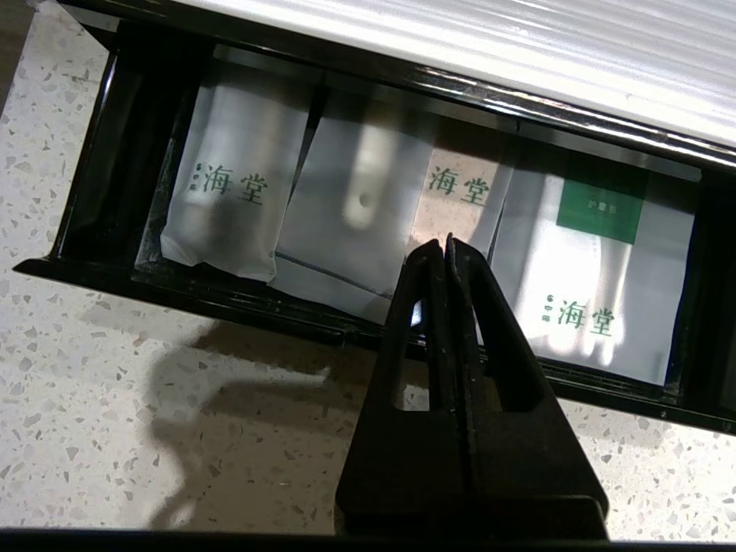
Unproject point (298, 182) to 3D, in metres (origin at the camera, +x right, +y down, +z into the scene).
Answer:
(-0.022, -0.030, 0.166)

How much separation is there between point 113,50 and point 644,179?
16.5 cm

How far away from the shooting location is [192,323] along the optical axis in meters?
0.187

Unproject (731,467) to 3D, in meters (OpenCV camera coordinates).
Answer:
(0.143, 0.075, 0.185)

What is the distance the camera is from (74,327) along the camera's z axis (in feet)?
0.612

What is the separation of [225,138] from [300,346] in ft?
0.250

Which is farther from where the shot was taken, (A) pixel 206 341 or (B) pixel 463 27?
(A) pixel 206 341

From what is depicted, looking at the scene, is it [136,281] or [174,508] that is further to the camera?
[174,508]

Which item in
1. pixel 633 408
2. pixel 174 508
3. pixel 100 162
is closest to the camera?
pixel 633 408

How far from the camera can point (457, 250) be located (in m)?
0.123

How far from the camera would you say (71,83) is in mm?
193

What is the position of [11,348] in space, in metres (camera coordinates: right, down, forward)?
(-0.127, 0.026, 0.186)

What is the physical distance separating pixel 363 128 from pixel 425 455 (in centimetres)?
12.0

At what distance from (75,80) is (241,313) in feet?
0.425

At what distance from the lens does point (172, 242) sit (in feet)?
0.524

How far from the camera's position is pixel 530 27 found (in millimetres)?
128

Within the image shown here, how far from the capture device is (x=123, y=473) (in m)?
0.184

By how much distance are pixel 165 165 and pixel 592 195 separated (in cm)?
14.5

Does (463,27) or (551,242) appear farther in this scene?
(551,242)

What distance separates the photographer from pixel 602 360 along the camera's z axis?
6.28 inches

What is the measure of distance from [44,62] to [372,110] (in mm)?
127

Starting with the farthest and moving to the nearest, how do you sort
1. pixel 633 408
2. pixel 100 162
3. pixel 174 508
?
pixel 174 508 > pixel 100 162 > pixel 633 408

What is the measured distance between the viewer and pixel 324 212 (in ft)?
0.535
